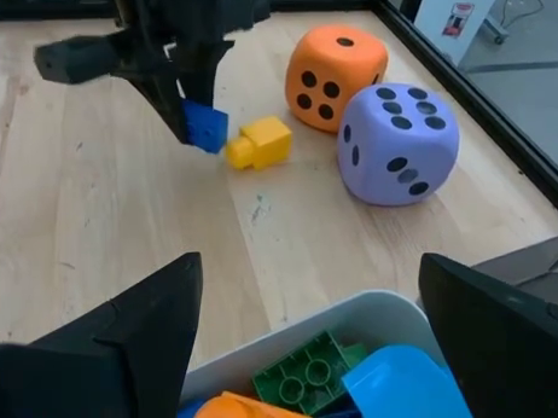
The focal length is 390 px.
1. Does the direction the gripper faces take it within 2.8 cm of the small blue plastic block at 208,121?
No.
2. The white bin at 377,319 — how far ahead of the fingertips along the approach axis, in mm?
Roughly 81 mm.
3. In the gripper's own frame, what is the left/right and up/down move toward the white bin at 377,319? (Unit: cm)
Right: 4.5 cm, then down: 7.8 cm.
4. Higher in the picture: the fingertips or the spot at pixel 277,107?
The spot at pixel 277,107.
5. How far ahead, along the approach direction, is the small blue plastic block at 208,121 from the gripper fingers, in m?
Roughly 0.231 m.
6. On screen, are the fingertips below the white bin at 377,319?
No.
